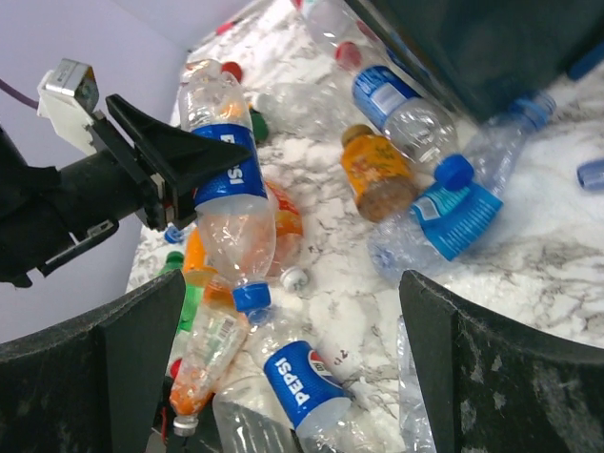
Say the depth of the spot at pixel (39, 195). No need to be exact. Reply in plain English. Somewhere near 26 cm.
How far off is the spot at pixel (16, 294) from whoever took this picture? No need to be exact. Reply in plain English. 70 cm, roughly.
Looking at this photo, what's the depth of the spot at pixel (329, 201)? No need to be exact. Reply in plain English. 48 cm from the camera.
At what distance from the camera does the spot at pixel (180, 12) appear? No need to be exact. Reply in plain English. The camera is 86 cm from the spot at pixel (180, 12).
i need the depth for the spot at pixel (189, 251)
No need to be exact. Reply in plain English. Depth: 55 cm.
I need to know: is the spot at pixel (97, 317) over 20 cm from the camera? No.
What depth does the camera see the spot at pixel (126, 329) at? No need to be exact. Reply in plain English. Approximately 10 cm.
